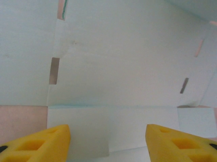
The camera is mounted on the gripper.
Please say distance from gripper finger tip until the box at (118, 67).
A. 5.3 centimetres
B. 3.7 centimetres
A
